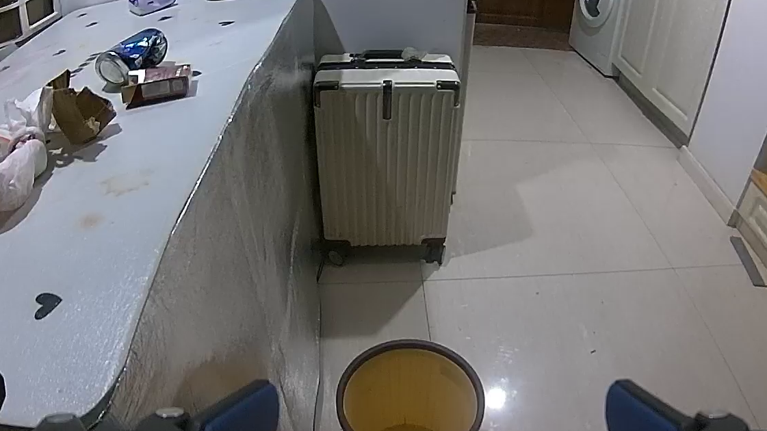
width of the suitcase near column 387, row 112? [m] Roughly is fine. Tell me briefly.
Maybe 0.35 metres.
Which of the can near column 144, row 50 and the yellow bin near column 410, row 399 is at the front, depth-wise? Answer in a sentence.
The can is the nearer one.
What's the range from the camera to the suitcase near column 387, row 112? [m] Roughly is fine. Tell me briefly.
Roughly 1.14 metres.
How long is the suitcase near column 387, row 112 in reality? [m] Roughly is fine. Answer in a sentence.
My estimate is 0.52 metres.
